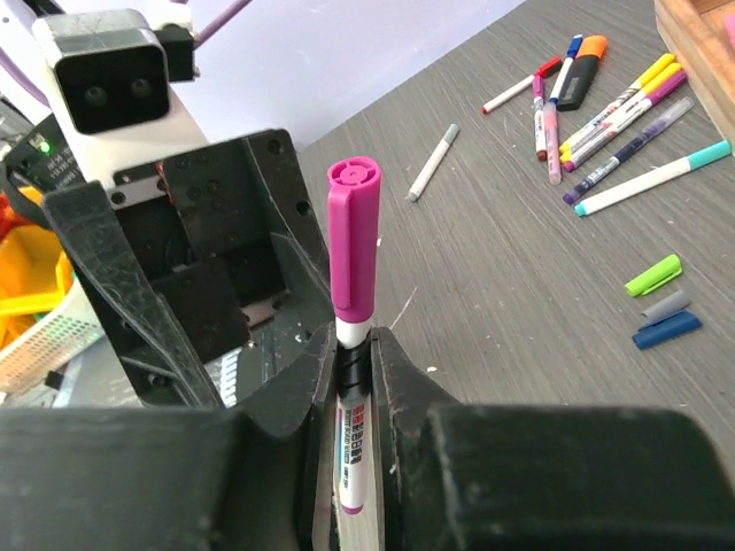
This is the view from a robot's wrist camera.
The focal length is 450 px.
At what distance from the camera does the pink cap located at (353, 235) appear? Round it.
Answer: 4 inches
Work out which of the table located at (517, 299) and the pen located at (354, 442) is closer to the camera.
Answer: The pen
Camera-to-surface at (476, 272) range? Round it.
Answer: 17 inches
Estimate depth: the surface at (579, 235). Round it.
Answer: 16 inches
Find the difference in distance from the camera, the surface at (170, 282) versus the surface at (598, 528). Round it.
Answer: 7 inches
Depth estimate for the surface at (257, 84), please. Round it.
Answer: 30 inches
